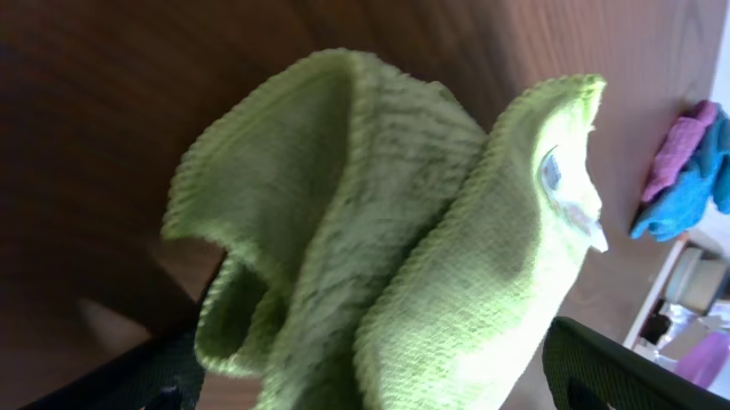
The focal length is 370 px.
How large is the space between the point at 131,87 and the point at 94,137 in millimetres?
11

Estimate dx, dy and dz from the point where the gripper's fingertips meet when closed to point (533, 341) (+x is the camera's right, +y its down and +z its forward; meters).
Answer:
(0.061, 0.016, 0.039)

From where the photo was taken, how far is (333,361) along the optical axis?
7.9 centimetres

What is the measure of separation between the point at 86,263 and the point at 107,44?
42 millimetres

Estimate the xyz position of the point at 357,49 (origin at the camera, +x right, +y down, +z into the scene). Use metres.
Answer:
(-0.003, -0.042, 0.098)

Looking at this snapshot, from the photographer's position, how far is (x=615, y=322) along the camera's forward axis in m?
0.698

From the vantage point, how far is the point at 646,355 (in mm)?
1108

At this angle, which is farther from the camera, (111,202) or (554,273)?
(554,273)

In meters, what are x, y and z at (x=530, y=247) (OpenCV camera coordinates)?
(0.048, 0.012, 0.108)

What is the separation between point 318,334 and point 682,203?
494mm

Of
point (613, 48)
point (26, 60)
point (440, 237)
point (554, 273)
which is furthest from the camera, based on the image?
point (613, 48)

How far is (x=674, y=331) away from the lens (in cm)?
108.6

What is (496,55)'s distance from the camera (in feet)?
0.462

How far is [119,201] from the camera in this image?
0.073 m

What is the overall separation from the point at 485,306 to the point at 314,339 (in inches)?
2.06

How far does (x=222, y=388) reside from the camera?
0.359 feet

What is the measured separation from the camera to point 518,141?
3.55 inches

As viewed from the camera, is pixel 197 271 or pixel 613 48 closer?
pixel 197 271

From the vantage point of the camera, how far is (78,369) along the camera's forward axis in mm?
80

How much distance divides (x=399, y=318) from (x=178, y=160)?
0.059m

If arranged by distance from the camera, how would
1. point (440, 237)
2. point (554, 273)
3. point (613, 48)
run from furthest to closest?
point (613, 48), point (554, 273), point (440, 237)

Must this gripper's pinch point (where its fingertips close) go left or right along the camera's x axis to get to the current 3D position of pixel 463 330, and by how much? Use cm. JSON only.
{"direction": "right", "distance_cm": 2.7}

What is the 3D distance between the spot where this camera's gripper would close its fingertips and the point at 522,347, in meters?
0.068

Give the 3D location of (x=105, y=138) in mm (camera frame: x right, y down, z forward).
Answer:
(-49, -13, 68)

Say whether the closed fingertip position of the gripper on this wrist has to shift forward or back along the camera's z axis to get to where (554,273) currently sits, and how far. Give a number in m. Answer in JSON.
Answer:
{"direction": "forward", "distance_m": 0.032}

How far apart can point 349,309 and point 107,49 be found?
65 millimetres

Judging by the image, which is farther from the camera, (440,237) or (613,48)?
(613,48)
